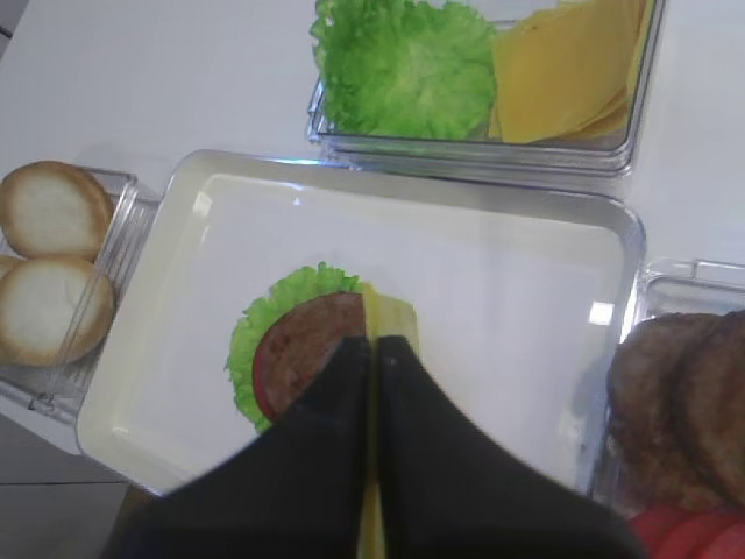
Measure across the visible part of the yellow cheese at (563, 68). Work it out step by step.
Physical size ≈ 8.0 cm
Endpoints: (497, 83), (632, 54)
Apparent size = √((632 - 497)² + (83 - 54)²) = 138 px
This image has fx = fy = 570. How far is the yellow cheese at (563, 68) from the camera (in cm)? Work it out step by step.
Depth = focal length · physical size / apparent size = 570 · 8.0 / 138 = 33.0 cm
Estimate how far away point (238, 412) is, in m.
0.405
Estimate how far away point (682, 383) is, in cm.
24.2
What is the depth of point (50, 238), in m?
0.489
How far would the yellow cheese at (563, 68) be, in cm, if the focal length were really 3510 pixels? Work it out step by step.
Depth = focal length · physical size / apparent size = 3510 · 8.0 / 138 = 203.5 cm
